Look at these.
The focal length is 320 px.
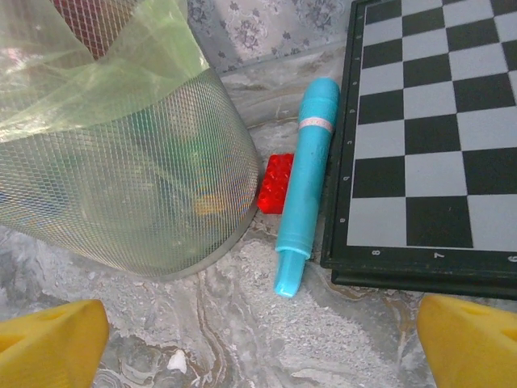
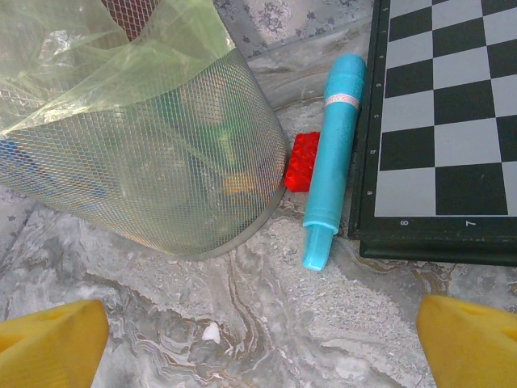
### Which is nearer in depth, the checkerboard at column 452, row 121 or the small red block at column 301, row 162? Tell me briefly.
the checkerboard

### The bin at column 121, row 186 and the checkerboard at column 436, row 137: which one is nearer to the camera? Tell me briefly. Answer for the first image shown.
Should be the bin.

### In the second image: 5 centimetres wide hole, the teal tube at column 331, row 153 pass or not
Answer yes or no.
Yes

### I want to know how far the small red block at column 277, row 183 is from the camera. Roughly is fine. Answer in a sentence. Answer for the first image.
It's roughly 32 centimetres from the lens.

